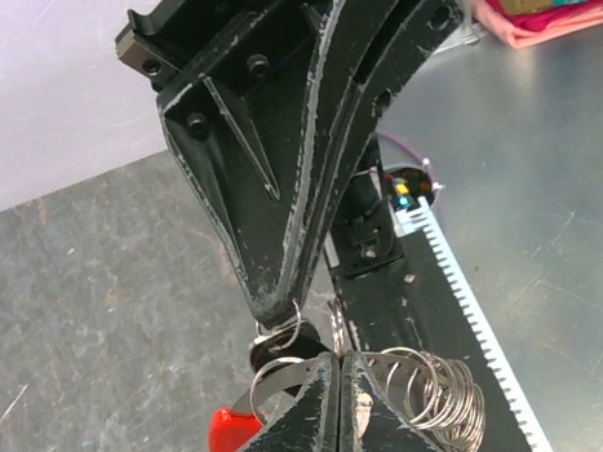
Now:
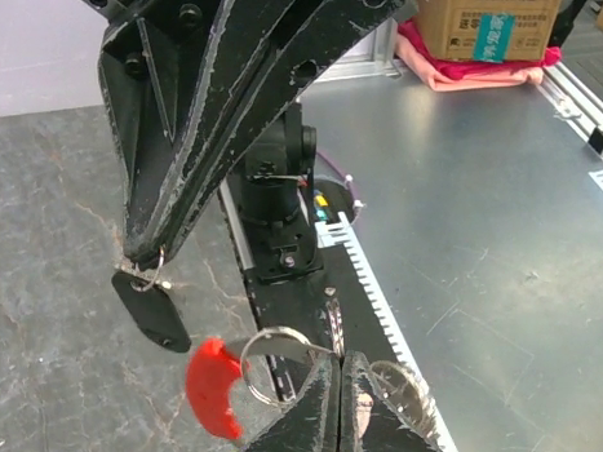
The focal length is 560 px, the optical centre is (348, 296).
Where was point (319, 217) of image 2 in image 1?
[401, 205]
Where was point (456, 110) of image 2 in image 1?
[541, 64]
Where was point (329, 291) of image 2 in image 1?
[409, 278]
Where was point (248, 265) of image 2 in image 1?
[334, 263]
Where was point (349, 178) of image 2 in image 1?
[426, 162]
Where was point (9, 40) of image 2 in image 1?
[127, 97]
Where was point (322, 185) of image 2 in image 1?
[402, 173]
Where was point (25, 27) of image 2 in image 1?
[136, 83]
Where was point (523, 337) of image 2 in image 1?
out of view
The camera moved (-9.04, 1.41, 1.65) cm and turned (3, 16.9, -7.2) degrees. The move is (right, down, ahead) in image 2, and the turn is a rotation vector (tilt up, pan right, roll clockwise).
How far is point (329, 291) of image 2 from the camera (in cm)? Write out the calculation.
Match in image 1: (409, 278)
Lens distortion: small
With the camera's turn undone = (409, 278) rotated by (-3, -16.9, 7.2) degrees = (243, 305)
Disparity in x = 243 - 329 = -86 px
Pixels from centre = 243 - 348 = -105 px
Depth = (focal length * move right - pixels from centre * move ahead) / disparity = (560 * (-9.04) - (-105) * 1.65) / (-86) = (-5062.4 - (-173.25)) / (-86) = -4889.15 / (-86) = 56.9 cm
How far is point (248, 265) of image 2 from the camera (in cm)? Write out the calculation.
Match in image 1: (334, 263)
Lens distortion: small
With the camera's turn undone = (334, 263) rotated by (-3, -16.9, 7.2) degrees = (166, 279)
Disparity in x = 166 - 248 = -82 px
Pixels from centre = 166 - 348 = -182 px
Depth = (focal length * move right - pixels from centre * move ahead) / disparity = (560 * (-9.04) - (-182) * 1.65) / (-82) = (-5062.4 - (-300.3)) / (-82) = -4762.1 / (-82) = 58.1 cm
